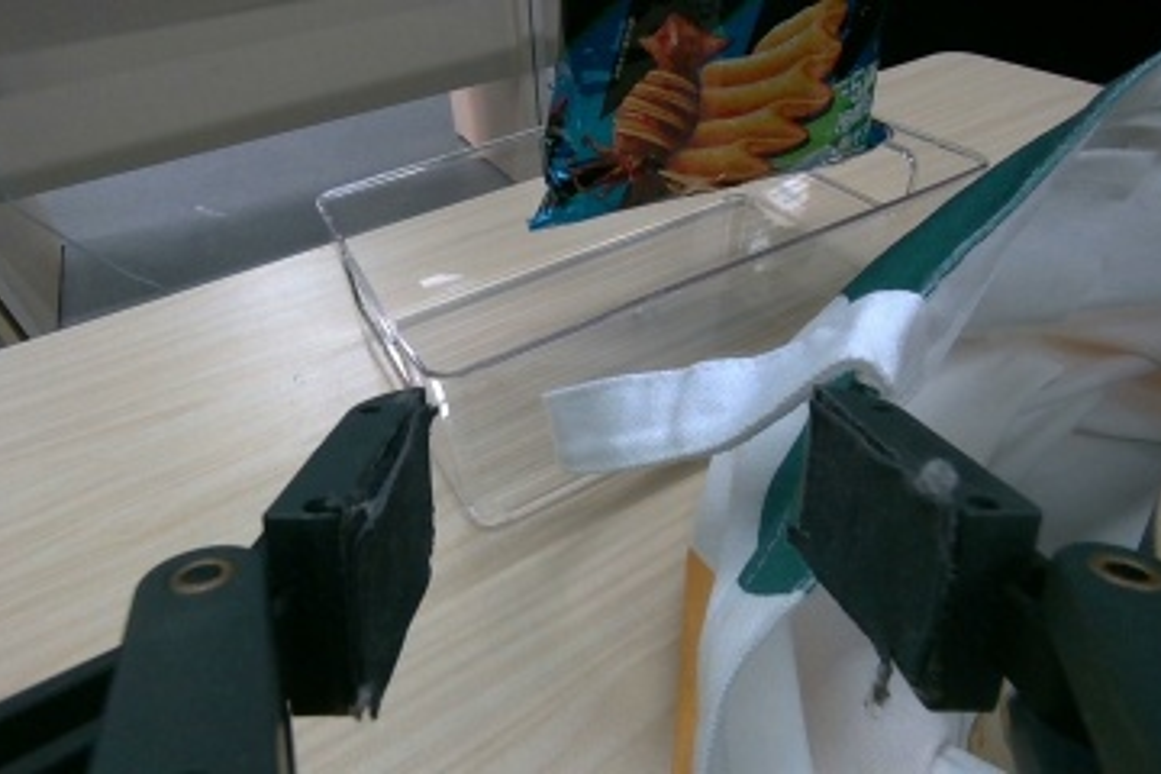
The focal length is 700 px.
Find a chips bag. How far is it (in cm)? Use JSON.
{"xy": [714, 88], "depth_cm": 28.9}
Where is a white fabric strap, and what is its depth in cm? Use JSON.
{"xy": [633, 420], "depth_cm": 17.3}
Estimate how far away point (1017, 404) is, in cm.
25.6
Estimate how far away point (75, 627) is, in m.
0.250
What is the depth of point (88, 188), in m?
2.011
